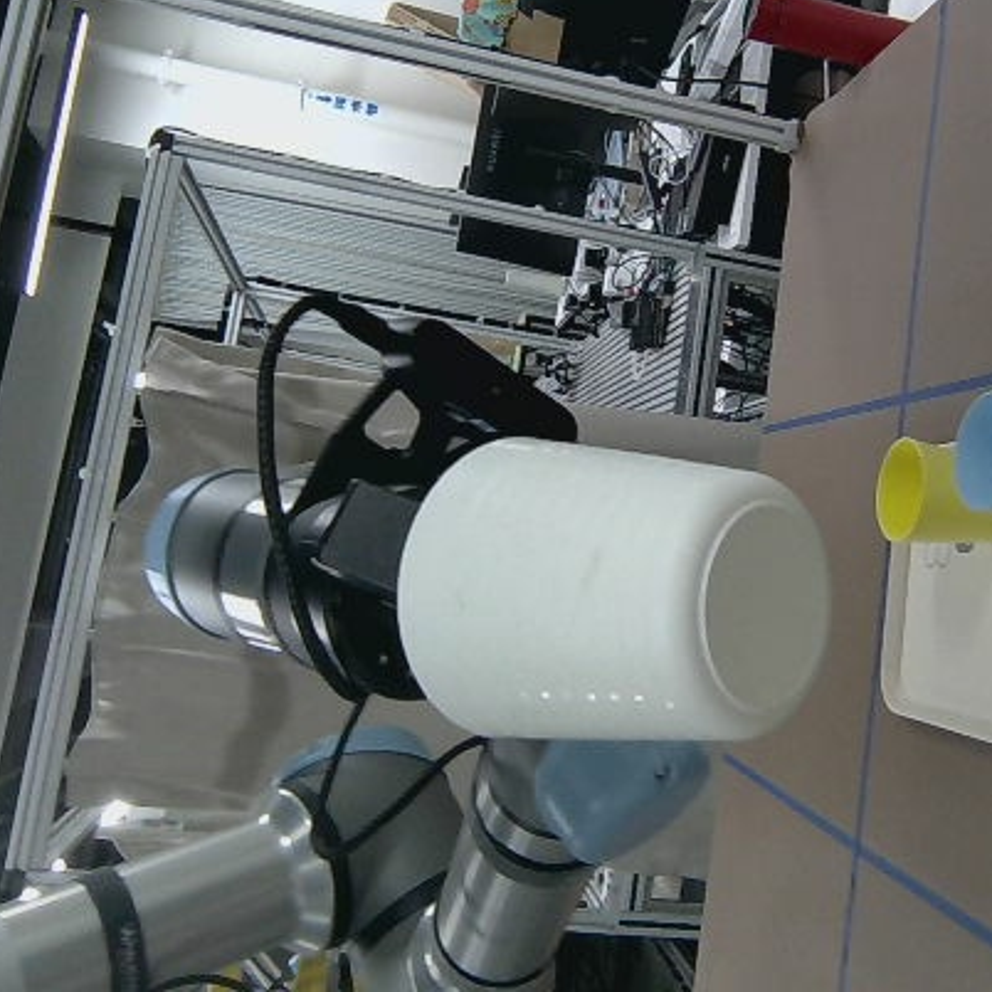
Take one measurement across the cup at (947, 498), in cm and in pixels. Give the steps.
Actual size ≈ 6.9 cm
Edge pixels: (947, 445), (947, 541)
Size in pixels = 541 - 445 = 96 px
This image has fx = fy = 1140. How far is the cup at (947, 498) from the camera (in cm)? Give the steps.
Distance from the camera = focal length * actual size / size in pixels = 1140 * 6.9 / 96 = 81.9 cm
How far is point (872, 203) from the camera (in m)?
1.207
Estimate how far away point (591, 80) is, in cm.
140.6
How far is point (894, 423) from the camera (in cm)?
106.5
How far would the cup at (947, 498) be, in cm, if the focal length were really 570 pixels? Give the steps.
Distance from the camera = focal length * actual size / size in pixels = 570 * 6.9 / 96 = 41.0 cm
